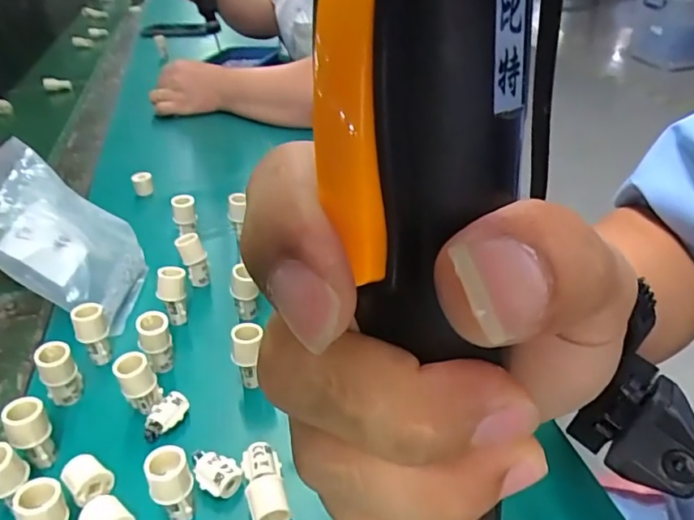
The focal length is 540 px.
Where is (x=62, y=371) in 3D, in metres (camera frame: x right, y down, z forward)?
(-0.170, 0.067, 0.320)

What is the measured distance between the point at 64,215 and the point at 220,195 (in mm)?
165

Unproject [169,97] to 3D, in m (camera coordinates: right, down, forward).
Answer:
(-0.246, -0.225, 0.741)

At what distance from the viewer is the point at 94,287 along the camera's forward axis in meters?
0.389

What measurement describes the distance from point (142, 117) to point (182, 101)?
66 millimetres

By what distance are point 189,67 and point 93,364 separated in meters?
0.506

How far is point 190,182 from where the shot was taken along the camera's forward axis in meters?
0.588

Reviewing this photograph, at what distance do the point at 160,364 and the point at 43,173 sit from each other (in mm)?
184

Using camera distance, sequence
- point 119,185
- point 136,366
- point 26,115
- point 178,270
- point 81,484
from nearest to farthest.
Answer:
1. point 81,484
2. point 136,366
3. point 178,270
4. point 119,185
5. point 26,115

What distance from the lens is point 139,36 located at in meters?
1.157

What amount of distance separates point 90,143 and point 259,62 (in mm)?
432

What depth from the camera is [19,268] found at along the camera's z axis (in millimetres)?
365

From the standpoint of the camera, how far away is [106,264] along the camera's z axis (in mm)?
406

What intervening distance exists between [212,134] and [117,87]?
1.010ft

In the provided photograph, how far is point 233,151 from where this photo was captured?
645 mm

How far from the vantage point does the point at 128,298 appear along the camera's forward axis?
0.414m

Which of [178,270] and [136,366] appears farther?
[178,270]

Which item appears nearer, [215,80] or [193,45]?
[215,80]

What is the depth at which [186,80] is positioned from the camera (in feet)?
2.426

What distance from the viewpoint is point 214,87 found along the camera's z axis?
73.2 cm

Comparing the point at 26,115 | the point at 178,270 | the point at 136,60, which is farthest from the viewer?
the point at 136,60

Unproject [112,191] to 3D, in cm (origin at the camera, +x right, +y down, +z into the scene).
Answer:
(-25.5, -7.5, 58.3)

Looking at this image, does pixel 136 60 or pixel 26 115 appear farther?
pixel 136 60
